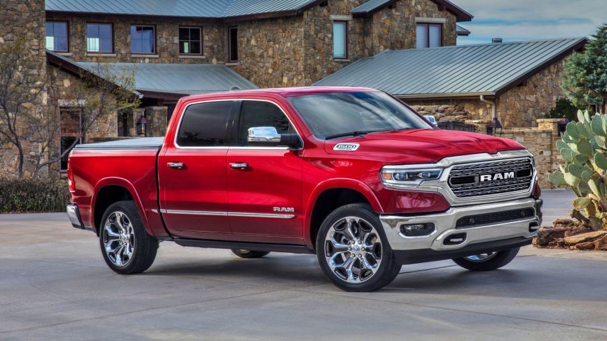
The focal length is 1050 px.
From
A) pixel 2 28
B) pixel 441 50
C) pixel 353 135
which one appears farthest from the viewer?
pixel 441 50

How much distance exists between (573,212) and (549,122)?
17.7m

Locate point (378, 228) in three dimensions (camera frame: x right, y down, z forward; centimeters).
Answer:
(70, 54, 976)

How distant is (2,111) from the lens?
26.7m

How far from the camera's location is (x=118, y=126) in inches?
1449

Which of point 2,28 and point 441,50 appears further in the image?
point 441,50

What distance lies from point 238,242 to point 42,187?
12667mm

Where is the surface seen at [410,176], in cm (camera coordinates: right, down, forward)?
(98, 6, 962)

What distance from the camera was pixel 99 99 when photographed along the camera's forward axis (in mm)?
28297

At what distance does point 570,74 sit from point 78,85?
17781 mm

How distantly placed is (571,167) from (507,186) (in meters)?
3.57

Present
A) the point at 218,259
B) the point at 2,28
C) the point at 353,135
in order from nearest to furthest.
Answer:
1. the point at 353,135
2. the point at 218,259
3. the point at 2,28

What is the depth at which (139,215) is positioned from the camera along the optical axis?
472 inches

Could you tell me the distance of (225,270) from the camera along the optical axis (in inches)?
485

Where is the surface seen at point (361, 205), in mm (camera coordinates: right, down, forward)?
(552, 332, 9969)

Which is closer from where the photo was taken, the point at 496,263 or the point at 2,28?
the point at 496,263

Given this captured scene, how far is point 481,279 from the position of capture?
10875 millimetres

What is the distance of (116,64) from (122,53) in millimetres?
852

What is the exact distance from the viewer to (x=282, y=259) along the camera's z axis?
524 inches

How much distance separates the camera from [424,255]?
9.68 m

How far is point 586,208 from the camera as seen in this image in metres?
13.5

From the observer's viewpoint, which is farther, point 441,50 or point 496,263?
point 441,50

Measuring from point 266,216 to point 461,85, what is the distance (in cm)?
2733
